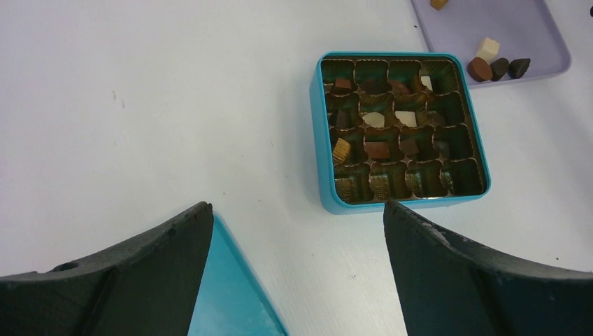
The depth of point column 529, row 47 minus the depth of point column 255, row 92 comes out to 0.074 m.
The camera depth at point column 96, row 211 is 0.327 m.
Point column 392, row 63 lies at roughly 0.365 m from the camera.
The segment joining point column 417, row 201 and point column 255, row 92 has a length of 0.236 m.
Along the camera's viewing axis, point column 417, row 201 is 0.318 m out.
The range from the camera to point column 397, row 58 is 0.363 m.
The distance from the camera to point column 208, row 265 is 0.325 m.
